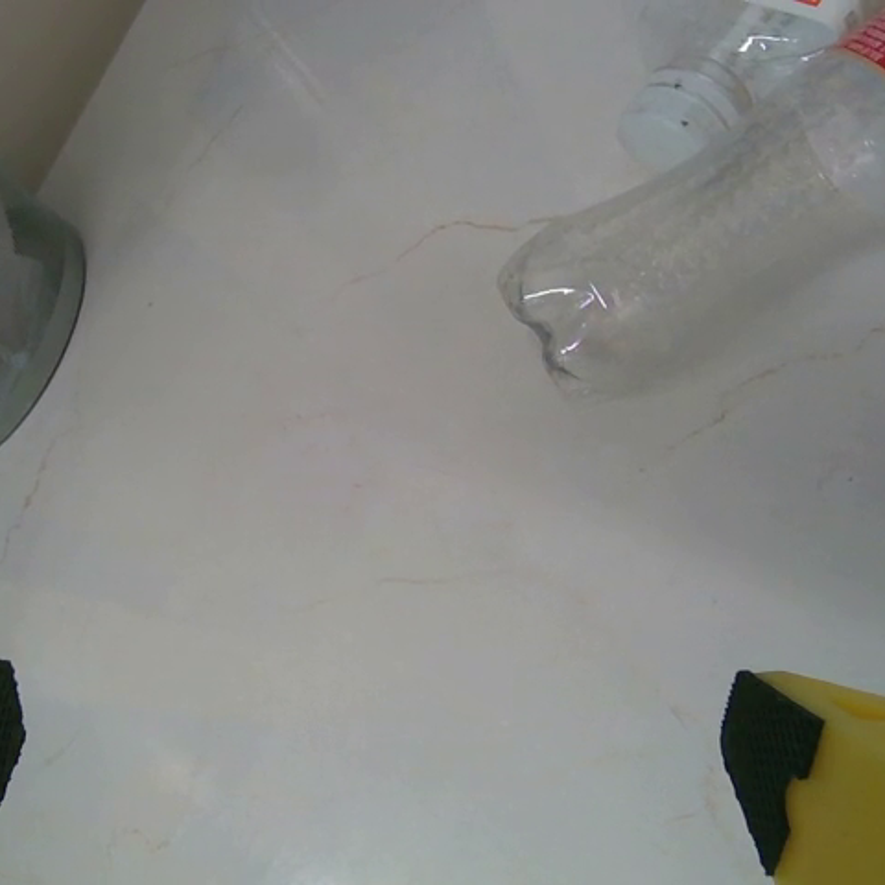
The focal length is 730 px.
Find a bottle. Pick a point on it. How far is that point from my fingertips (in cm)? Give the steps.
Where the fingertips would meet: at (371, 701), depth ≈ 9.4 cm
Bottle: at (633, 286), depth ≈ 21.7 cm
Forward = object depth - fingertip depth = 21.7 - 9.4 = 12.3 cm
Right of the fingertips ≈ 8.0 cm
Down from the fingertips ≈ -8.0 cm
Total distance = sqrt(forward^2 + right^2 + down^2) = sqrt(12.3^2 + 8.0^2 + (-8.0)^2) = 16.7 cm
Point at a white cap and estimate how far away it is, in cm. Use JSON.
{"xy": [683, 109], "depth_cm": 24.4}
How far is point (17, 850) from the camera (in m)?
0.34
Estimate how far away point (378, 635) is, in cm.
27.9
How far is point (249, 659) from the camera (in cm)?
30.8
